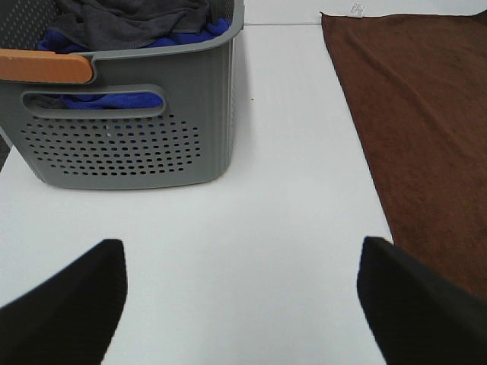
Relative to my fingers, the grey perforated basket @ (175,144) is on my left.
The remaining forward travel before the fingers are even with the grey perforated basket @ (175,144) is 27.0 cm.
